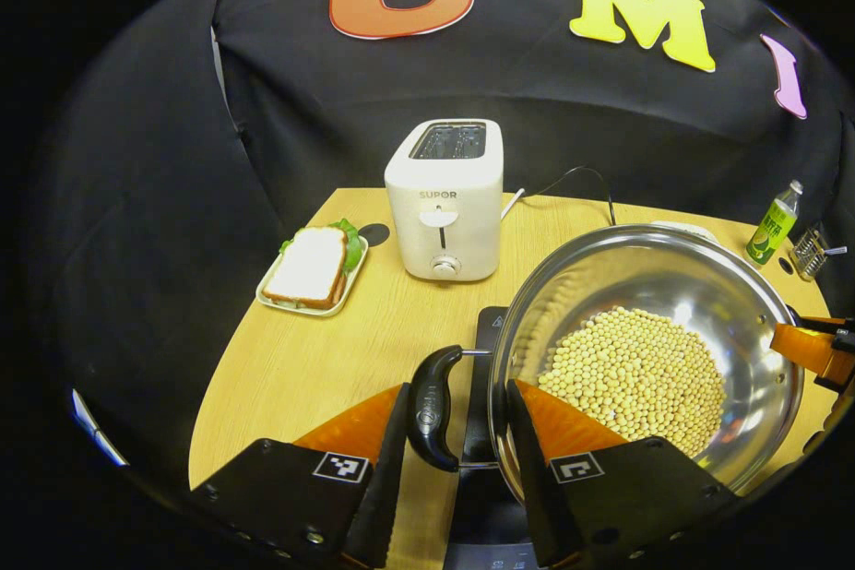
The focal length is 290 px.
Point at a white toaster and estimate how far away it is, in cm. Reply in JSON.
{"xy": [443, 201], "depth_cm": 25.5}
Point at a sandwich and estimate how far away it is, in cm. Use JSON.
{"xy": [312, 267], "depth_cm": 30.9}
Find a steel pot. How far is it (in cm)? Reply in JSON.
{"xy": [693, 274], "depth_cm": 21.3}
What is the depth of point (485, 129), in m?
0.336
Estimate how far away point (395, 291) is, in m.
0.335
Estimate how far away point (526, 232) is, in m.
0.424
